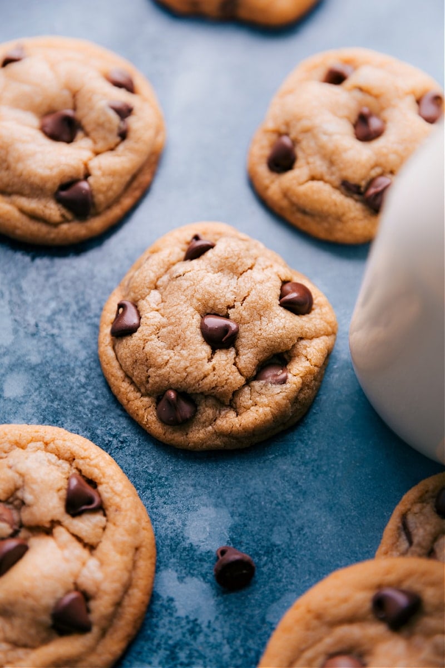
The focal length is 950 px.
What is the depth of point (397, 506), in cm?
26.8
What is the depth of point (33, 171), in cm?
28.9
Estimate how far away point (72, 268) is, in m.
0.300
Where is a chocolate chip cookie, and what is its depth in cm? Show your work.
Pixel: (214, 338)
Opposite edges: (100, 323), (327, 357)
Size in the image = sqrt((327 - 100)^2 + (357 - 323)^2) = 230 px
Actual size: about 6.6 cm
Distance from the camera = focal length * actual size / size in the image = 950 * 6.6 / 230 = 27.3 cm
